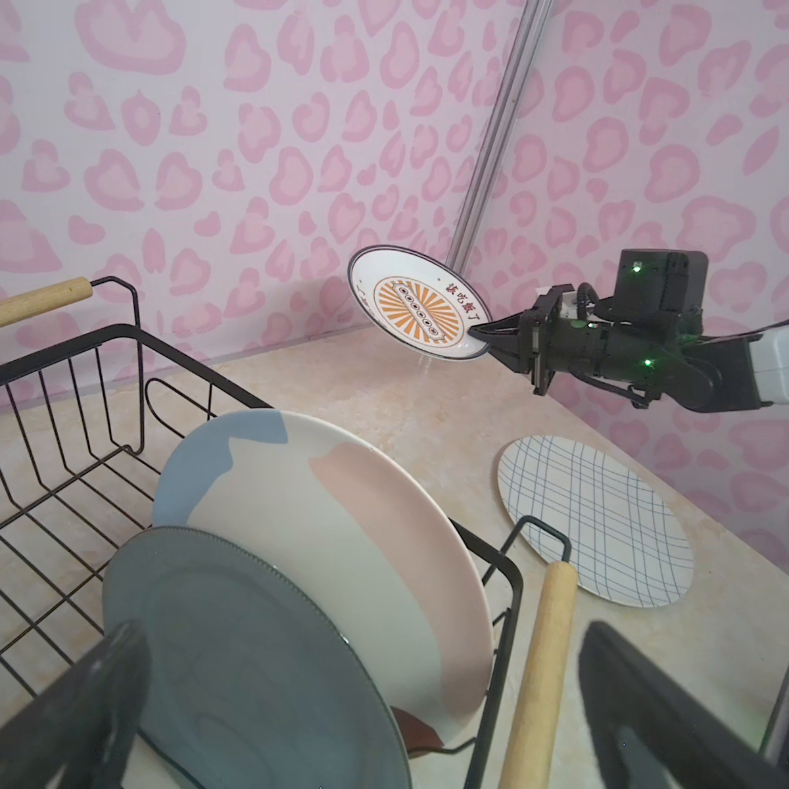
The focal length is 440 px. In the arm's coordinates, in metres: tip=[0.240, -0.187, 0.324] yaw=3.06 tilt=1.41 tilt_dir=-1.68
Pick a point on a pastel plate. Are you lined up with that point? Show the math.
Pastel plate: at (325, 505)
Going straight down, the gripper lands: below the image
Gap right in the image ≈ 0.004 m
Gap up in the image ≈ 0.132 m
Image right, in the arm's axes = (cos(yaw), sin(yaw)) = (cos(3.06), sin(3.06)) = (-0.997, 0.082)
Image up, in the arm's axes = (-sin(yaw), cos(yaw)) = (-0.082, -0.997)
Move = gap right × image right + gap up × image up = 0.004 × (-0.997, 0.082) + 0.132 × (-0.082, -0.997) = (-0.015, -0.131) m
Goal = tip + move = (0.240, -0.187) + (-0.015, -0.131) = (0.225, -0.318) m
Distance to move = √((-0.015)² + (-0.131)²) = 0.132 m
Lined up (within 0.02 m)? 0.132 ≥ 0.02, so no
